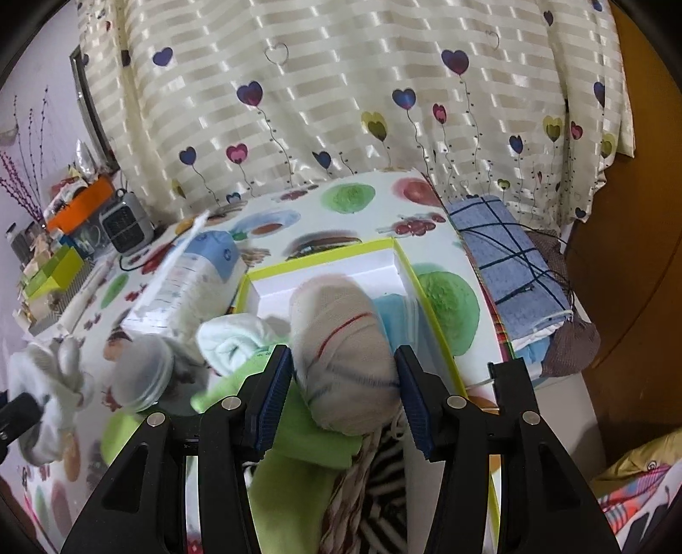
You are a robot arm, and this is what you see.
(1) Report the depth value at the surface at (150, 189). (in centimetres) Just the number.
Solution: 52.0
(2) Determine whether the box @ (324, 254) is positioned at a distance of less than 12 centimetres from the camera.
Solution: no
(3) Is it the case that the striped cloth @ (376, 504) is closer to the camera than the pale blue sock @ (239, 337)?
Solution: yes
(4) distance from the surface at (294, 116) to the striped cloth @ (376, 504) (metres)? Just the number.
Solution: 0.611
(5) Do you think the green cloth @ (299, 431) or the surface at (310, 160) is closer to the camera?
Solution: green cloth @ (299, 431)
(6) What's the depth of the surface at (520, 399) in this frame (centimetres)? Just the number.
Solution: 13.9
